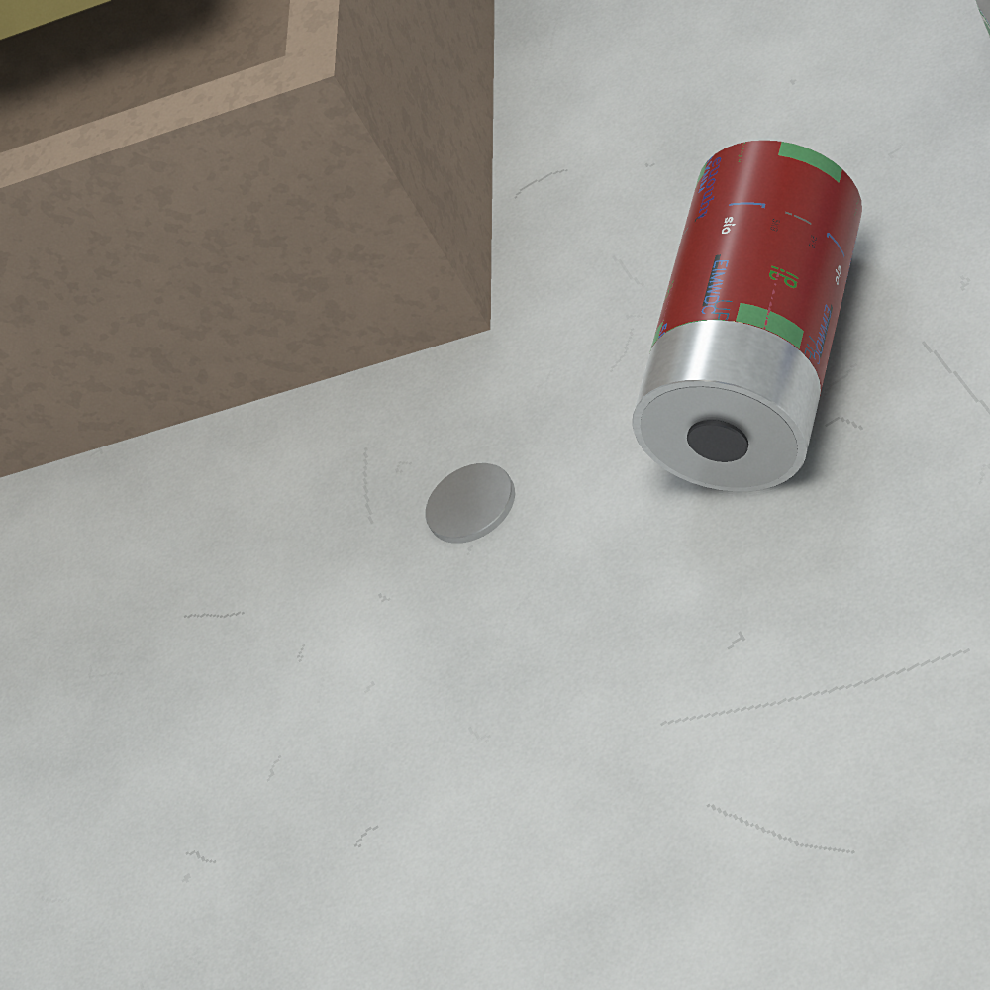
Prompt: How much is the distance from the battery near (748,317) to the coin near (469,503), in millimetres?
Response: 75 mm.

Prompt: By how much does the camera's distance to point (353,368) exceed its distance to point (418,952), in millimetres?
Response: 105 mm.

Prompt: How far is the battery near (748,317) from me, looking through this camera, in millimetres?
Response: 546 mm.

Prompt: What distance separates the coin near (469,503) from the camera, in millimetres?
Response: 588 mm.

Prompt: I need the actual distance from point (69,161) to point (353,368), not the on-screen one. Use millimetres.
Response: 79 mm.

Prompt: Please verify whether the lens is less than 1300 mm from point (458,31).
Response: Yes.

